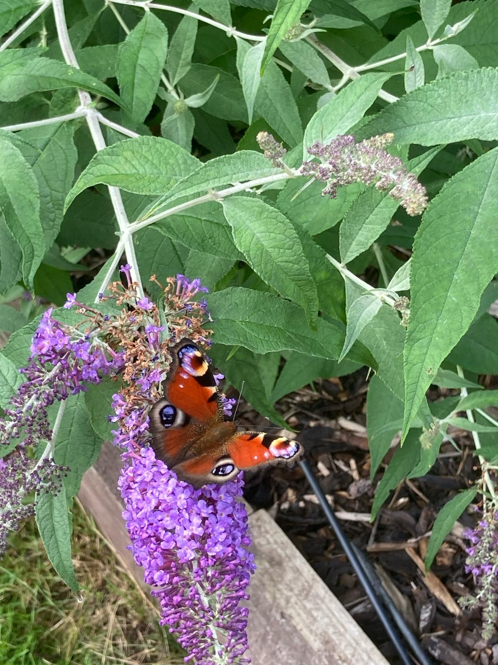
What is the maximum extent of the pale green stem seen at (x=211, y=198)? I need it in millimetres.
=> 66mm
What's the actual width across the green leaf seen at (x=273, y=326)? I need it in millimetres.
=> 23mm
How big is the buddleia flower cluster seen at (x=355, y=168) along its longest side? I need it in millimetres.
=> 56mm
